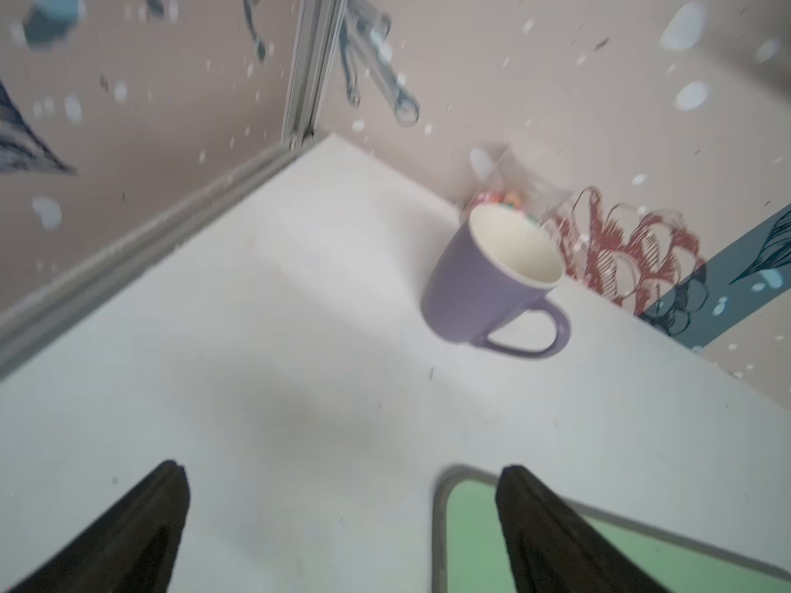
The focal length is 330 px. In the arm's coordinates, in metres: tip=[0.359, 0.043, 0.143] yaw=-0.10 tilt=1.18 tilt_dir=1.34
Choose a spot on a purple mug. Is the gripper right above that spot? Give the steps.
Purple mug: at (498, 268)
Spot straight below the gripper: (275, 532)
Error right in the image ≈ 0.121 m
Error up in the image ≈ 0.138 m
Image right, in the arm's axes = (cos(yaw), sin(yaw)) = (cos(-0.10), sin(-0.10)) = (0.995, -0.100)
Image up, in the arm's axes = (-sin(yaw), cos(yaw)) = (0.100, 0.995)
Move = error right × image right + error up × image up = 0.121 × (0.995, -0.100) + 0.138 × (0.100, 0.995) = (0.134, 0.125) m
Target = tip + move = (0.359, 0.043) + (0.134, 0.125) = (0.493, 0.168) m
Distance to move = √(0.134² + 0.125²) = 0.183 m
Lined up (within 0.02 m)? 0.183 ≥ 0.02, so no
